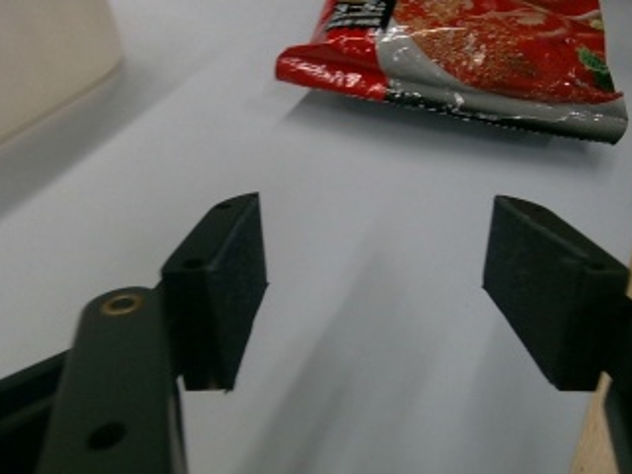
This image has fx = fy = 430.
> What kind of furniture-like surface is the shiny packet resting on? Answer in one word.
Table
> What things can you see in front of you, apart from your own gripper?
A red packet, a cream object, a pale surface and a light brown edge
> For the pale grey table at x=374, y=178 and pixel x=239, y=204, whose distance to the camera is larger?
The pale grey table at x=374, y=178
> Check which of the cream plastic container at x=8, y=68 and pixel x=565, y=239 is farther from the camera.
The cream plastic container at x=8, y=68
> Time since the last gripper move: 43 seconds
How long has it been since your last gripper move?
It has been 43 seconds since my last gripper move.
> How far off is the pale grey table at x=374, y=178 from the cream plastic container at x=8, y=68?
Approx. 158mm
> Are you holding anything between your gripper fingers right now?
No, the gripper is empty.
